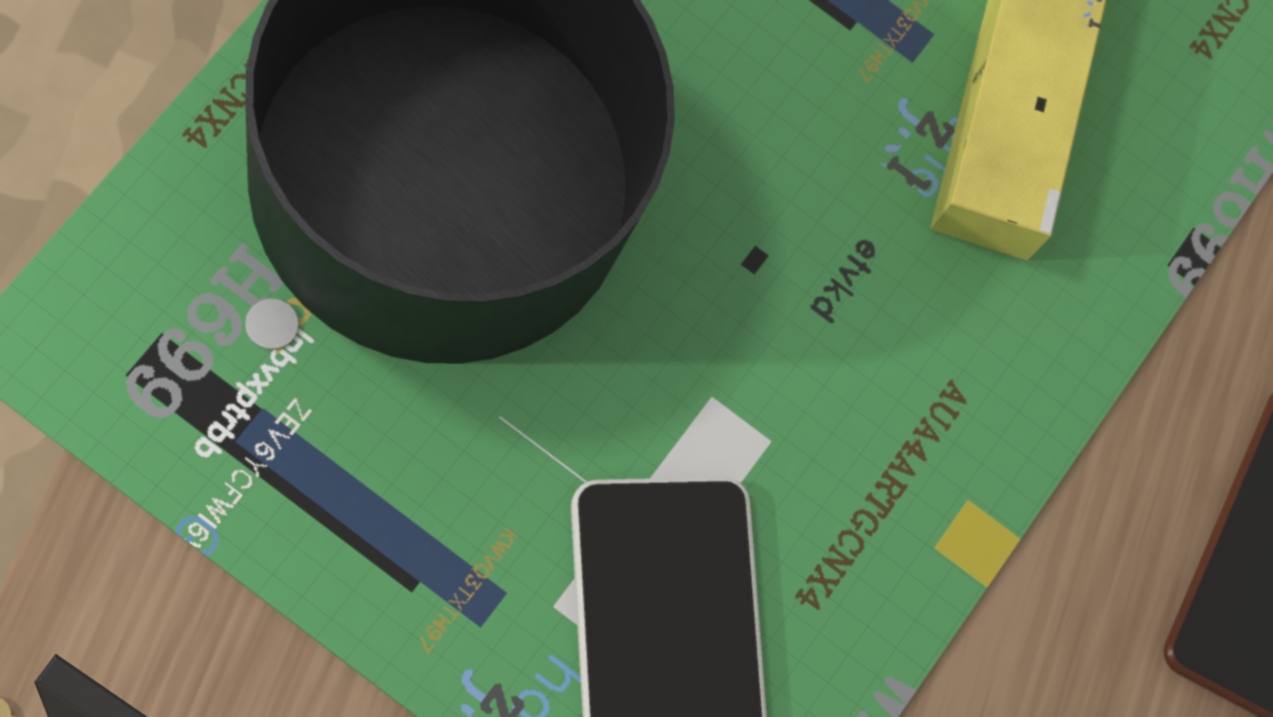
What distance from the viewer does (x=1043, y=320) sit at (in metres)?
1.118

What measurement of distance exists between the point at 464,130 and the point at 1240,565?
1.257ft

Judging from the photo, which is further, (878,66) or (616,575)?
(878,66)

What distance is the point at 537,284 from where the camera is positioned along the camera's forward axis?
3.230 ft

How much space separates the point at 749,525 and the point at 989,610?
11.1cm

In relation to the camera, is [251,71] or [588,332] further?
[588,332]

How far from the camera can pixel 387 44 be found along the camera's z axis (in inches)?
43.35

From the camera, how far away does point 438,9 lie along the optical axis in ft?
3.640

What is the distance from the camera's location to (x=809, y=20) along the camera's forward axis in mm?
1142

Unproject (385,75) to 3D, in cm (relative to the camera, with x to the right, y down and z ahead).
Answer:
(-10.8, -12.2, 109.7)

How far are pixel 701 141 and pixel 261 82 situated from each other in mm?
199

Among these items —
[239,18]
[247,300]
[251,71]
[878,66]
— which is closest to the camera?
[251,71]

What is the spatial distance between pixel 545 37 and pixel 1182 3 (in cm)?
30.0

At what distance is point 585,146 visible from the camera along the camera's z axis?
3.617 feet

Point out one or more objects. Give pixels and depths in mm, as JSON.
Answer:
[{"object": "coin", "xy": [272, 324], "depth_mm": 1059}]

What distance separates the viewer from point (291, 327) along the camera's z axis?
1.060 metres

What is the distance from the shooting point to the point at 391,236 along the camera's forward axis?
107.7cm

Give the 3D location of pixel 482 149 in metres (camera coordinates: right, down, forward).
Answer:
(-0.066, -0.090, 1.094)
